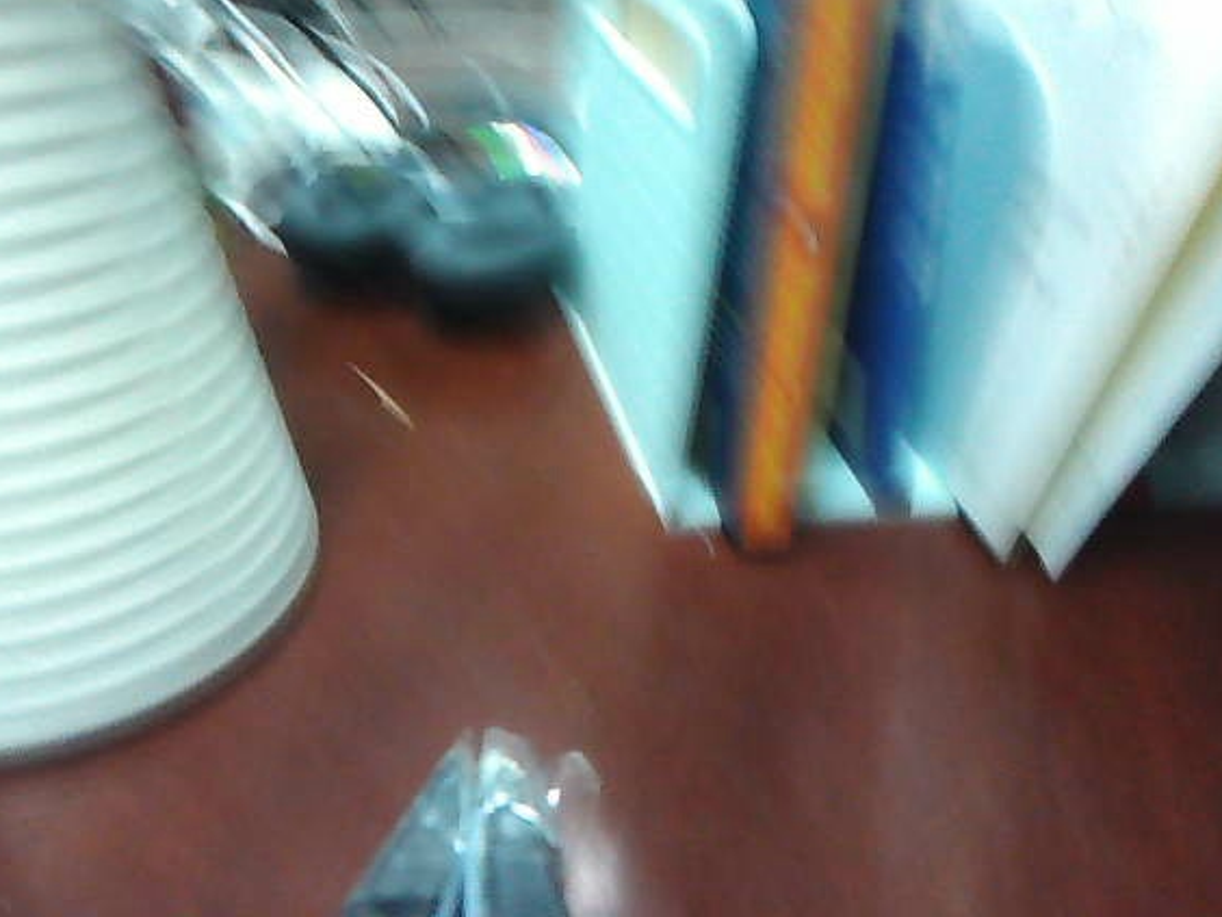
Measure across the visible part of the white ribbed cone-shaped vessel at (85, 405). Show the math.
Actual span ~ 18.0 cm
Opposite edges: (85, 5), (85, 733)
Span in the image = 733 - 5 = 728 px
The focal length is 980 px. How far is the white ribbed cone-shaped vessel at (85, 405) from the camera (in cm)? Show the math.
Depth = focal length * actual span / span in the image = 980 * 18.0 / 728 = 24.2 cm
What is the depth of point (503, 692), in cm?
29.4
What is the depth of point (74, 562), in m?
0.245
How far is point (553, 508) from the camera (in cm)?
37.9
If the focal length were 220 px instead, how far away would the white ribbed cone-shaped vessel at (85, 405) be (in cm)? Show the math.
Depth = focal length * actual span / span in the image = 220 * 18.0 / 728 = 5.4 cm
